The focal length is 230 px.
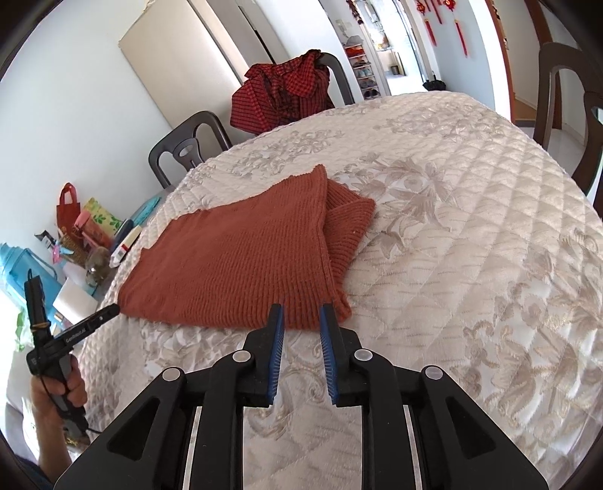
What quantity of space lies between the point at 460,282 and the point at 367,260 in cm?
7.4

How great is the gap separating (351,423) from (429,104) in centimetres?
51.2

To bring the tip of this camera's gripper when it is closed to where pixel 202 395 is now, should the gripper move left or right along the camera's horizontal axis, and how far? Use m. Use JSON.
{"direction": "left", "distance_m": 0.034}

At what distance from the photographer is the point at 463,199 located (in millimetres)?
169

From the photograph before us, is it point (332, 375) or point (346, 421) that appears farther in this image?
point (346, 421)

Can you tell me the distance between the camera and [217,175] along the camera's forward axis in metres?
0.51

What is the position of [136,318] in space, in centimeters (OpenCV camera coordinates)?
(-23.6, 9.4, 26.7)

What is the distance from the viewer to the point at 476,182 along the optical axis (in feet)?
0.57

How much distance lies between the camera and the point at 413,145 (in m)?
0.26

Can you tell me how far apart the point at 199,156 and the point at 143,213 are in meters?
0.34

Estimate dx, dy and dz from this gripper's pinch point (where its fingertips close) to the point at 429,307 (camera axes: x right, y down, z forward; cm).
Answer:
(8.2, -0.2, 0.0)

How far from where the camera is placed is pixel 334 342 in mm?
87

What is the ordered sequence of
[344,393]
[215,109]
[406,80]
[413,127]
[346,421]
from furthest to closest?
[406,80], [215,109], [413,127], [346,421], [344,393]

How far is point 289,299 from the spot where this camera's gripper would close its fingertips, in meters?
0.03

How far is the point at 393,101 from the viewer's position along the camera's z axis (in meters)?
0.41

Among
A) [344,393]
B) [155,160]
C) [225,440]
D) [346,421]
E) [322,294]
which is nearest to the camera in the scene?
[225,440]

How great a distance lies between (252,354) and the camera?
77mm

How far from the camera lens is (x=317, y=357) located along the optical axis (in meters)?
0.14

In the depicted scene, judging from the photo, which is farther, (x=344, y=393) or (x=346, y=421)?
(x=346, y=421)

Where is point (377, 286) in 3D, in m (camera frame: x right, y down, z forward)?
(0.055, 0.023, 0.157)

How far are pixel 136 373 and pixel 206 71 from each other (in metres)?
1.27

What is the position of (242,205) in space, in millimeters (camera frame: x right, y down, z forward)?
(-78, -65, 305)

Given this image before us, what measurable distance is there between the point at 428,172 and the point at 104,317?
1.449 feet

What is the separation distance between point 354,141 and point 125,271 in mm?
526

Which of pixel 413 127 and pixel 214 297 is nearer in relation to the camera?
pixel 214 297

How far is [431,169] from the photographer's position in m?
0.21

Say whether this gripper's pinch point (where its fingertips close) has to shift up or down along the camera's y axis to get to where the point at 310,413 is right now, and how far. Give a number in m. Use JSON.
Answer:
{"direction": "down", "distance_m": 0.060}
